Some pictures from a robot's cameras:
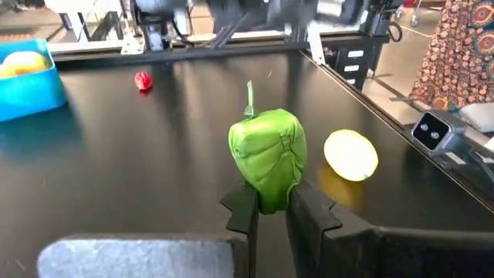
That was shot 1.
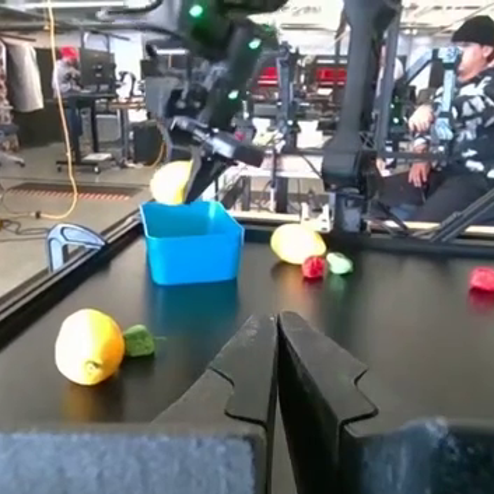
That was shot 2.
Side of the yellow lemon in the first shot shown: right.
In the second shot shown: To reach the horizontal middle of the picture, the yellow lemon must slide right.
